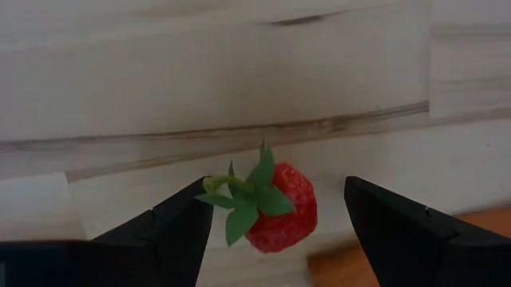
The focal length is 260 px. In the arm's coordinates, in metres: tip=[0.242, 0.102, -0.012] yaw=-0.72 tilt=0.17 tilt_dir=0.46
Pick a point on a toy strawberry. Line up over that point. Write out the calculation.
Toy strawberry: pixel (279, 212)
Spot straight below the gripper: (281, 191)
Error right in the picture ≈ -0.005 m
Error up in the picture ≈ 0.002 m
Picture right, in the arm's axes = (cos(yaw), sin(yaw)) = (cos(-0.72), sin(-0.72)) = (0.752, -0.659)
Picture up, in the arm's axes = (-sin(yaw), cos(yaw)) = (0.659, 0.752)
Move = error right * picture right + error up * picture up = -0.005 * (0.752, -0.659) + 0.002 * (0.659, 0.752) = (-0.002, 0.005) m
Goal = tip + move = (0.242, 0.102) + (-0.002, 0.005) = (0.240, 0.107) m
Distance to move = sqrt((-0.002)^2 + 0.005^2) = 0.005 m
Lined up before moving (within 0.02 m)? 0.005 < 0.02, so yes
